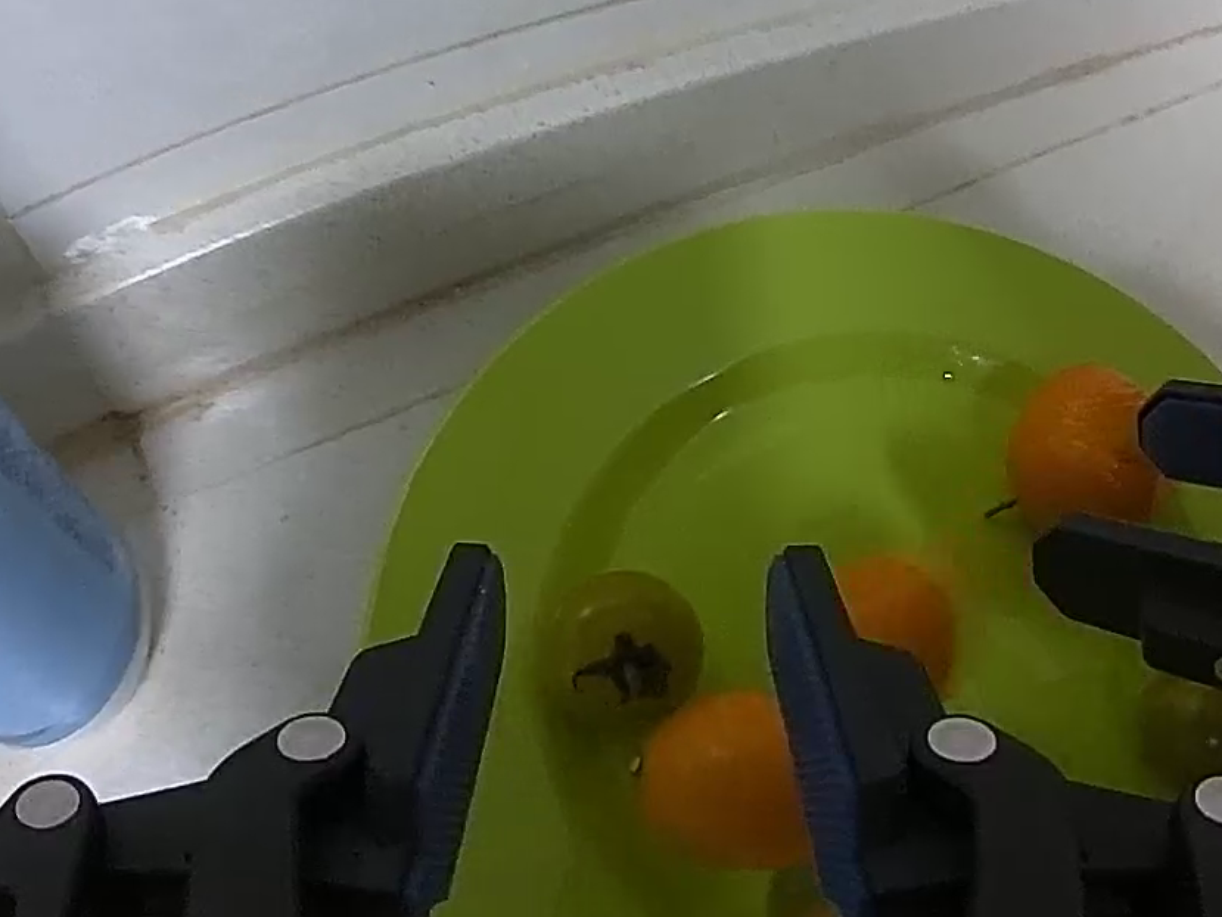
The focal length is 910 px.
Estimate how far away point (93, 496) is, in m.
0.195
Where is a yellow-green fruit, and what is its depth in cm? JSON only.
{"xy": [616, 640], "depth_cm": 15.1}
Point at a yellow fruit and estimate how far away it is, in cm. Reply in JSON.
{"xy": [715, 773], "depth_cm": 13.5}
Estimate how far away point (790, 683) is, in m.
0.098
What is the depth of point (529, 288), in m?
0.238
